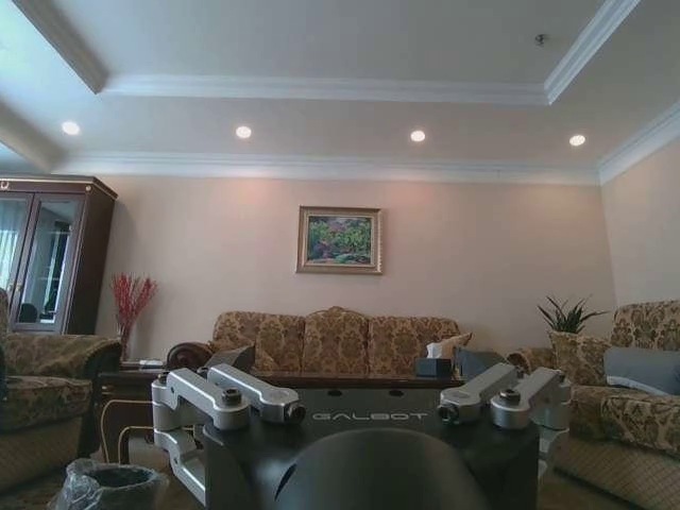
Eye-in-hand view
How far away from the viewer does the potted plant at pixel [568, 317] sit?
340.5 centimetres

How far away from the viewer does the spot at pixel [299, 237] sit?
386.3 centimetres

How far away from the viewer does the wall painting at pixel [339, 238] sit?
386.2 centimetres

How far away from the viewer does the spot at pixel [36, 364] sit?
211.5 centimetres

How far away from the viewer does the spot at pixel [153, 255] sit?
381.2 centimetres

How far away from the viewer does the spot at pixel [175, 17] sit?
254.7 centimetres

